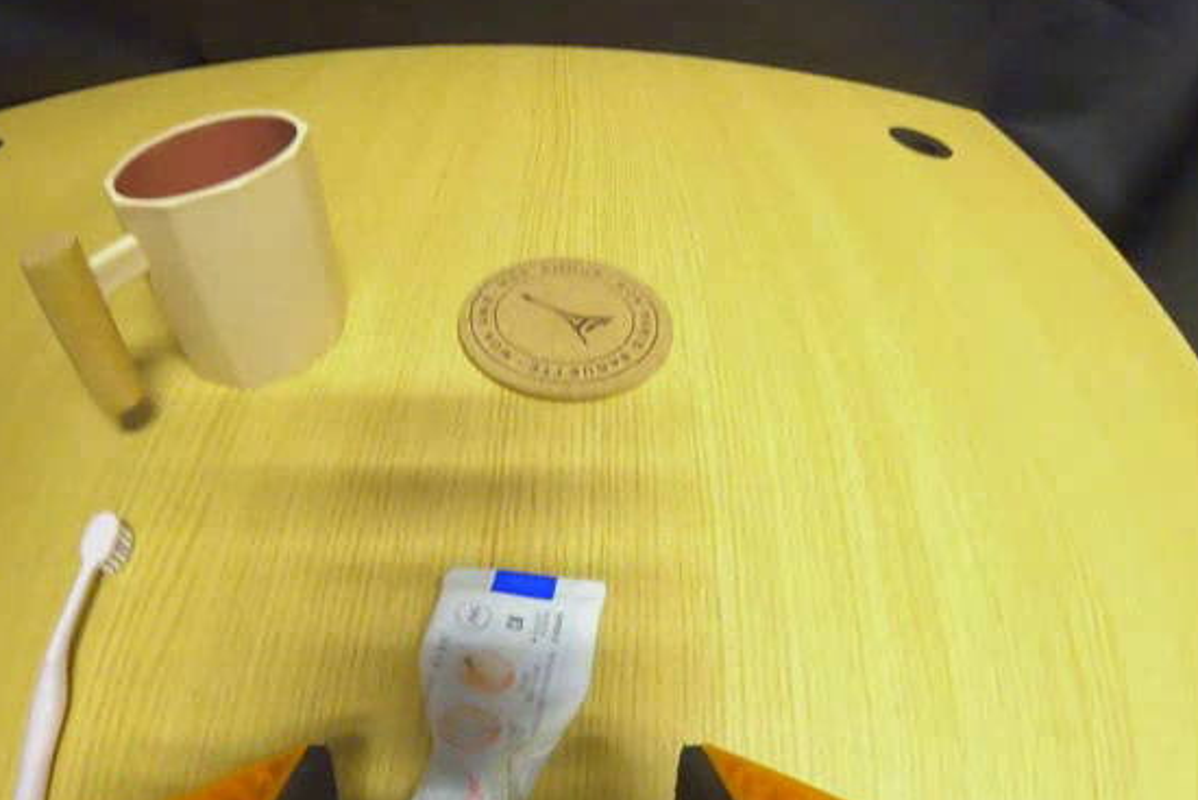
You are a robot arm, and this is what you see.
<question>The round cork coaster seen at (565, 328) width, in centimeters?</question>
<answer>8.8 centimeters</answer>
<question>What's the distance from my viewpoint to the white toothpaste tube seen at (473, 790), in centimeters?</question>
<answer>15.4 centimeters</answer>
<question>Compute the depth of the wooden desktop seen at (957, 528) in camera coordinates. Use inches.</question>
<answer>8.7 inches</answer>
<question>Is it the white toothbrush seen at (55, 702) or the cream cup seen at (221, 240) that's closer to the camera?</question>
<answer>the white toothbrush</answer>
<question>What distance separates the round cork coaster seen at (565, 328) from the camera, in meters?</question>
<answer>0.286 meters</answer>
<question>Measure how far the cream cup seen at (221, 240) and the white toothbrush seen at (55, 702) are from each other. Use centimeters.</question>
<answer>18.4 centimeters</answer>
